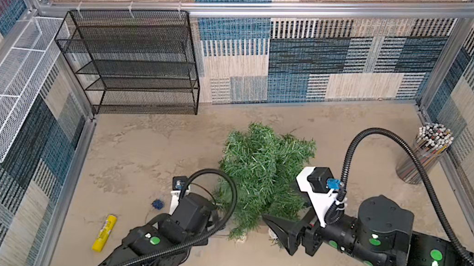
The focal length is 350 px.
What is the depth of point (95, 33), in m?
1.041
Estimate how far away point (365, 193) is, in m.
1.003
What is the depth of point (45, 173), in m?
1.001
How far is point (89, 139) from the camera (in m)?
1.163
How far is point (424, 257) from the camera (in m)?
0.490
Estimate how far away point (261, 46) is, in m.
1.099
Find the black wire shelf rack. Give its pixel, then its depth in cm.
(124, 61), 113.1 cm
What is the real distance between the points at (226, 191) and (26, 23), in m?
0.685
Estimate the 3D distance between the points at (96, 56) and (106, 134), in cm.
25.3
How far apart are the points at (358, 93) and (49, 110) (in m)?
1.016
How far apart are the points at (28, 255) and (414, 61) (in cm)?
127.9
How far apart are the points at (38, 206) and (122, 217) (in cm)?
23.1
